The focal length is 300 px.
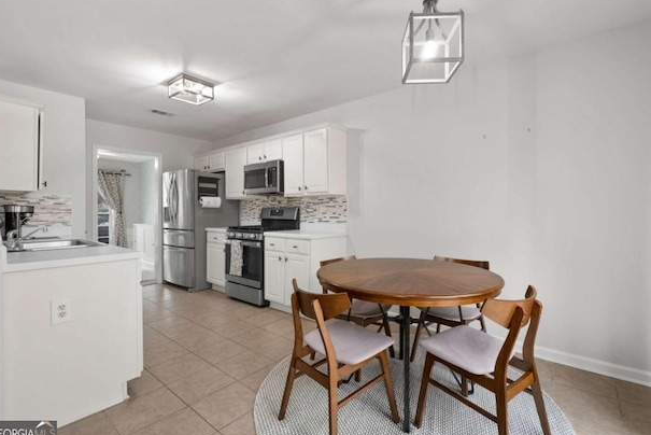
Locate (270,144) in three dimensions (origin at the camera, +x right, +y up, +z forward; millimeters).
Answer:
(-732, 979, 4041)

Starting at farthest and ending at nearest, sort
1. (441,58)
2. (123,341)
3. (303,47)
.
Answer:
(303,47)
(123,341)
(441,58)

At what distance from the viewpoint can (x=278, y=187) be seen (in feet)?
12.7

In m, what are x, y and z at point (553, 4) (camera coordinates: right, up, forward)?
(1.43, 1.34, 1.83)

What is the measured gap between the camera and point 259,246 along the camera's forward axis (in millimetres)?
3792

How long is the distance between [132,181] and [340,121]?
5.61 meters

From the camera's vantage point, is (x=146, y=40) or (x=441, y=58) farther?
(x=146, y=40)

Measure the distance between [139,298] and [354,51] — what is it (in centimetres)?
241

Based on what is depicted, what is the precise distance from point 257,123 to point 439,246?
3102mm

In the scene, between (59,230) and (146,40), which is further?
(59,230)

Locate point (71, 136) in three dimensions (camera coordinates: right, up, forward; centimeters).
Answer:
(-278, 90, 336)

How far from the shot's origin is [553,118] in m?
2.30

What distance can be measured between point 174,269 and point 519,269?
15.0 ft

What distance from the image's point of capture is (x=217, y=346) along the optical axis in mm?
2696

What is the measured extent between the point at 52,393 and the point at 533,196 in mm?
3448

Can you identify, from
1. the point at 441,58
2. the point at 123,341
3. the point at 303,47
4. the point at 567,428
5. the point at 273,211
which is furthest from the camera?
the point at 273,211

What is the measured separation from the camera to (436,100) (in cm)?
291

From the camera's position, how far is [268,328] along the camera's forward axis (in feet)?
10.1

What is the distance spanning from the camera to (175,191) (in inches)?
183

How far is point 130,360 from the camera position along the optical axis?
6.42 ft

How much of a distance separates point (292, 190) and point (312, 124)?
36.3 inches

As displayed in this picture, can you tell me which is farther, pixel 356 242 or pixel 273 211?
pixel 273 211

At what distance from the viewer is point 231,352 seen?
257cm
